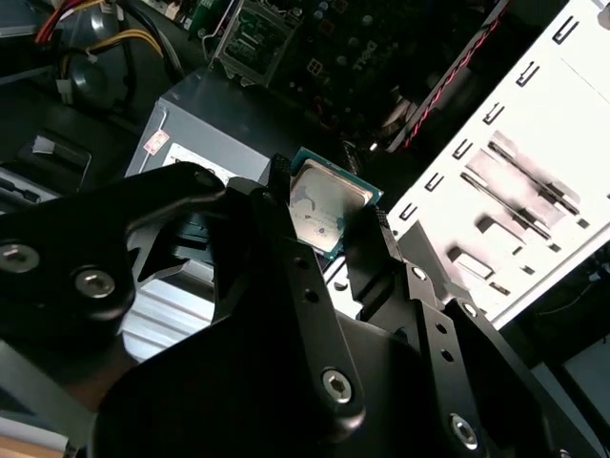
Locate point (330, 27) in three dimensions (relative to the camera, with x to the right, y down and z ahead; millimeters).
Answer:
(21, -159, 299)

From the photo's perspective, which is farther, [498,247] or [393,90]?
[498,247]

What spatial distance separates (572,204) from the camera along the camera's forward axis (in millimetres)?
381

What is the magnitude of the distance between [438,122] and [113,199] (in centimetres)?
17.6

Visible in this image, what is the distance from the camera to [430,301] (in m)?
0.11

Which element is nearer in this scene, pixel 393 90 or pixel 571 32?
pixel 571 32

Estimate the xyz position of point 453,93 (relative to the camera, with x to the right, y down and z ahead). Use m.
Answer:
(0.078, -0.070, 0.197)

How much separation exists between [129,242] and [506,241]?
0.43 m

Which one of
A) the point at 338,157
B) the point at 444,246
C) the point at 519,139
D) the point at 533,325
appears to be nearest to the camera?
the point at 338,157

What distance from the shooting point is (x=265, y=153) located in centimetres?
21.7

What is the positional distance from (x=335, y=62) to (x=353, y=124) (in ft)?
0.18

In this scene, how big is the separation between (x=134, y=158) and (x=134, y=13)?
152 millimetres

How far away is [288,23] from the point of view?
29.5cm

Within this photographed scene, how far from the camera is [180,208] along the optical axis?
0.10 m

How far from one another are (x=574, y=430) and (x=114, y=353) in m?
0.10

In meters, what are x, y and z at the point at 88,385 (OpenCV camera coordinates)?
(-0.033, 0.025, 0.058)

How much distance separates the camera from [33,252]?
0.06m

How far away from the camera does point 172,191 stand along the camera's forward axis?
0.10 meters

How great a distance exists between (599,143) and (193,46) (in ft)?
1.34

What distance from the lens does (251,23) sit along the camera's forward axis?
299 mm

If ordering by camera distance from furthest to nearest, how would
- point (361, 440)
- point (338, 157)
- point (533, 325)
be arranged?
point (533, 325)
point (338, 157)
point (361, 440)

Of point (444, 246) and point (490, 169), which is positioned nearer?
point (490, 169)

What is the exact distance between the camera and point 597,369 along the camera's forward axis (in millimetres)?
1245
